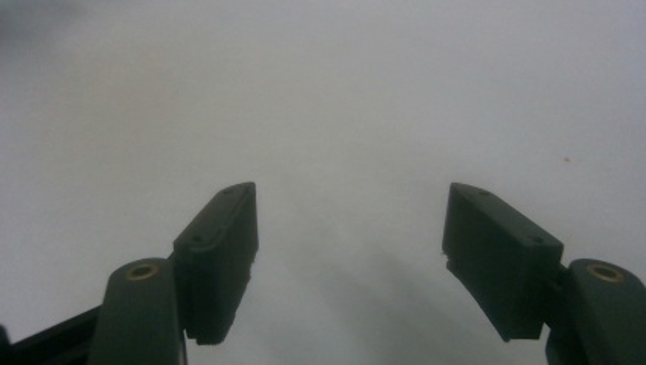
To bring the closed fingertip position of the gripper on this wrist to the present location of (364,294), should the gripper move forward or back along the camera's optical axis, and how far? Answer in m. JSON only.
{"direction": "forward", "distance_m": 0.021}

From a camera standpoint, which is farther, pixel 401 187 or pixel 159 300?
pixel 401 187

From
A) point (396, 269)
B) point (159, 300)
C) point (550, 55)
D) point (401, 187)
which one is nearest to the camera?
point (159, 300)

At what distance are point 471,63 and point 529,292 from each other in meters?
0.18

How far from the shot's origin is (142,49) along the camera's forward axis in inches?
10.10

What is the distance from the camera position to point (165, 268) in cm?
6.9

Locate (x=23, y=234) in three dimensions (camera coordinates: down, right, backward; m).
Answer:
(0.026, -0.152, -0.168)

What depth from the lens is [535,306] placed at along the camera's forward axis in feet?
0.24

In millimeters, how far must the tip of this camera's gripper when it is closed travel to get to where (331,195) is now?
51

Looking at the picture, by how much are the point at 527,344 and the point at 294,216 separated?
103mm

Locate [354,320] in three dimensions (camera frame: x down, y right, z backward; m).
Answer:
(0.053, 0.013, -0.128)

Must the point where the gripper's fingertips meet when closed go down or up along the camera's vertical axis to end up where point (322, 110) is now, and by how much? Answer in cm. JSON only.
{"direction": "up", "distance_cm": 5.2}

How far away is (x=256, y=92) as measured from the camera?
21.3 centimetres

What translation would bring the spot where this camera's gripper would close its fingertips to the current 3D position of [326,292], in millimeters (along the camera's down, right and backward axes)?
(37, -7, -23)

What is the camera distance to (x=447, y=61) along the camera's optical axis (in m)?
0.21

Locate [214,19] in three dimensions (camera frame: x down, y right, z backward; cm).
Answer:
(-13.7, -8.9, -27.3)

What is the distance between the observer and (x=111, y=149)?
0.644 feet

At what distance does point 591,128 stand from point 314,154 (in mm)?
146

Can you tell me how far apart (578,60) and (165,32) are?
297 mm

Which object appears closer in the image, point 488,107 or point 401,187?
point 401,187

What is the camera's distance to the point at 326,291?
0.14 m

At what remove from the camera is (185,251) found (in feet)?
0.23

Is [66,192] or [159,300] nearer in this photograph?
[159,300]

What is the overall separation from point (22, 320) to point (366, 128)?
0.605 ft

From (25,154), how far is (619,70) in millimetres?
362

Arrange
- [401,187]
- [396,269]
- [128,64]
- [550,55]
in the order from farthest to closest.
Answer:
[128,64]
[550,55]
[401,187]
[396,269]

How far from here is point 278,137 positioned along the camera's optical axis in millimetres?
188
